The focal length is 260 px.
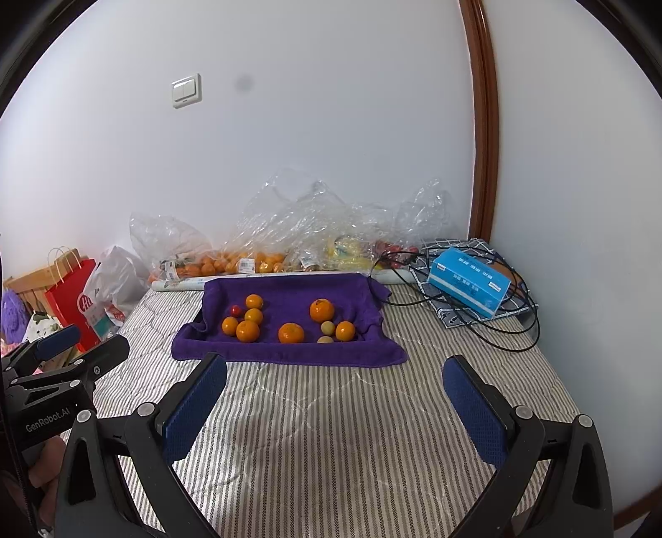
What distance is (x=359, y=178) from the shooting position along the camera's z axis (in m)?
0.637

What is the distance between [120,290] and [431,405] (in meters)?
0.837

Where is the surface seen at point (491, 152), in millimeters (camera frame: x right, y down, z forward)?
(436, -327, 554)

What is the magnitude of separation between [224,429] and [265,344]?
145 millimetres

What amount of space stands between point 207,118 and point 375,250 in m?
0.554

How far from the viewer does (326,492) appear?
0.203 metres

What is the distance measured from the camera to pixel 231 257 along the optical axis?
2.166 ft

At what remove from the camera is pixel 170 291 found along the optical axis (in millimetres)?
591

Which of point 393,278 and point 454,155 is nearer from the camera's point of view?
point 393,278

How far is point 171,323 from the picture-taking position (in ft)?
1.577

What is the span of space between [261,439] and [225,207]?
0.584 meters

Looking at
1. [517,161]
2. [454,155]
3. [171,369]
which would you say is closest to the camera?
[171,369]

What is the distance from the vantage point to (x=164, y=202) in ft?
2.081

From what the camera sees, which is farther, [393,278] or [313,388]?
[393,278]

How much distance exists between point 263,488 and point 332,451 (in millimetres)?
97

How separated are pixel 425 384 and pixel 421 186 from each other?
519 millimetres

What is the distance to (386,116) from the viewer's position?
1.843 feet

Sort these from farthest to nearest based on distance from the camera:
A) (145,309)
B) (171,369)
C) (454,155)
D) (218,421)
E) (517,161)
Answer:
(454,155), (145,309), (517,161), (171,369), (218,421)

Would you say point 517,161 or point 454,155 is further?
point 454,155

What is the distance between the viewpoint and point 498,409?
6.4 centimetres

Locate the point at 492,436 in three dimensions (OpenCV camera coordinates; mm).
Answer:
(54, 55, 60)

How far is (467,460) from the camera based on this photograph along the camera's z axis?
21.2 cm

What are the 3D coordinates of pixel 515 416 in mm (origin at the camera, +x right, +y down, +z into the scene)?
(62, 49, 59)
